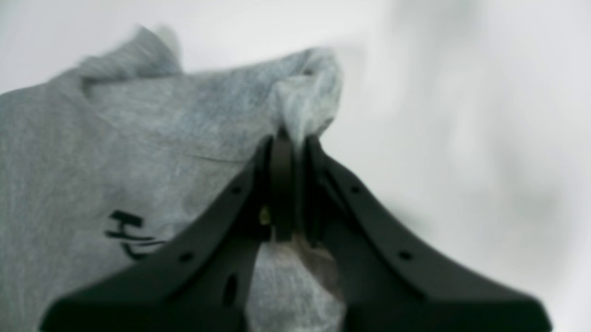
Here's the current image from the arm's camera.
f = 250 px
depth reading for the spot at pixel (438,155):
16.1cm
dist the spot at pixel (394,197) to the spot at pixel (227,62):
15.9cm
the spot at pixel (96,79) observed depth:
17.2cm
the spot at pixel (412,56)–the spot at pixel (342,210) distance:
14.3cm
the spot at pixel (394,197) distance from lens:
16.4cm
the spot at pixel (227,62) vs the spot at pixel (342,210) farther:
the spot at pixel (227,62)
Euclidean distance the spot at pixel (96,79) to the spot at pixel (106,209):
9.0cm
